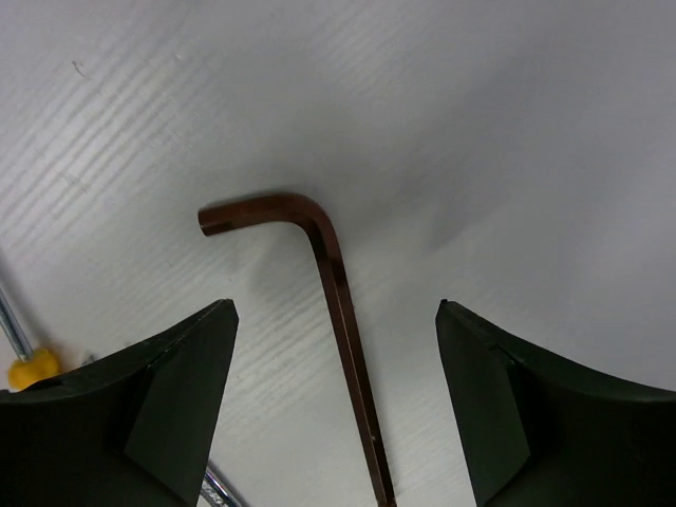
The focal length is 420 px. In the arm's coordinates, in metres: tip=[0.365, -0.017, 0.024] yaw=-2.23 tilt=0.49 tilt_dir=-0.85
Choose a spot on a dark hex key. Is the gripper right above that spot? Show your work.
Dark hex key: at (259, 209)
Spot straight below the gripper: (330, 284)
Error right in the picture ≈ -0.025 m
Error up in the picture ≈ 0.032 m
Picture right, in the arm's axes = (cos(yaw), sin(yaw)) = (cos(-2.23), sin(-2.23)) = (-0.612, -0.790)
Picture up, in the arm's axes = (-sin(yaw), cos(yaw)) = (0.790, -0.612)
Move = error right × picture right + error up × picture up = -0.025 × (-0.612, -0.790) + 0.032 × (0.790, -0.612) = (0.041, 0.000) m
New position = tip + move = (0.365, -0.017) + (0.041, 0.000) = (0.406, -0.017) m
Length of the move = √(0.041² + 0.000²) = 0.041 m
Lined up (within 0.02 m)? 0.041 ≥ 0.02, so no
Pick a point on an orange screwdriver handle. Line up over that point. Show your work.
Orange screwdriver handle: at (32, 368)
Spot straight below the gripper: (330, 284)
Error right in the picture ≈ -0.117 m
Error up in the picture ≈ -0.025 m
Picture right, in the arm's axes = (cos(yaw), sin(yaw)) = (cos(-2.23), sin(-2.23)) = (-0.612, -0.790)
Picture up, in the arm's axes = (-sin(yaw), cos(yaw)) = (0.790, -0.612)
Move = error right × picture right + error up × picture up = -0.117 × (-0.612, -0.790) + (-0.025) × (0.790, -0.612) = (0.052, 0.108) m
New position = tip + move = (0.365, -0.017) + (0.052, 0.108) = (0.417, 0.091) m
Length of the move = √(0.052² + 0.108²) = 0.120 m
Lined up before the move (within 0.02 m)? 0.120 ≥ 0.02, so no
